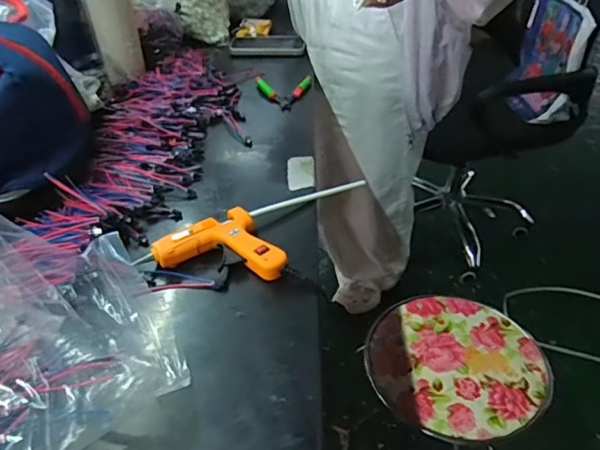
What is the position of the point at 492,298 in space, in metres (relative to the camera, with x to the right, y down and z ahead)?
(0.601, 0.230, 1.600)

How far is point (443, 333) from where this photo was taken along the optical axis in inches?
35.05

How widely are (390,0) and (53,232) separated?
0.422 meters

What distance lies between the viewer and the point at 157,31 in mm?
1002

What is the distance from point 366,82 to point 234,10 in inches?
18.34

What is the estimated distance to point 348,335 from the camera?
4.781ft

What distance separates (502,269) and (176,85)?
138.1 cm

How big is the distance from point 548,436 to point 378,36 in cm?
97.7

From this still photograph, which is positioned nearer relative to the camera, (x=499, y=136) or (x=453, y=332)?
(x=453, y=332)

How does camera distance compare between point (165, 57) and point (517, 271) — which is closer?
point (165, 57)

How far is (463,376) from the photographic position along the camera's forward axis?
0.820 m

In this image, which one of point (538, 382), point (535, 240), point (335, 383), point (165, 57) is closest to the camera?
point (538, 382)

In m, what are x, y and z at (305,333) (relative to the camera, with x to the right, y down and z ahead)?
(0.005, 0.104, 0.481)

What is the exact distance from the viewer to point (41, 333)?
0.474 meters

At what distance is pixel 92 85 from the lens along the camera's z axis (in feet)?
2.741

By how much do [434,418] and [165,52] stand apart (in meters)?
0.834

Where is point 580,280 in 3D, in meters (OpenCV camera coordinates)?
(0.907, 0.180, 1.665)

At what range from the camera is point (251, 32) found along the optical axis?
113.9 cm

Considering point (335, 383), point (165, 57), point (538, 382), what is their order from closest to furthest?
1. point (538, 382)
2. point (165, 57)
3. point (335, 383)

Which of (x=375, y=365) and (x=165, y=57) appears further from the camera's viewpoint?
(x=165, y=57)

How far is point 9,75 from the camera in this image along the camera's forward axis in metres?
0.551

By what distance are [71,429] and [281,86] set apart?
0.855 metres

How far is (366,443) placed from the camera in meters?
1.191
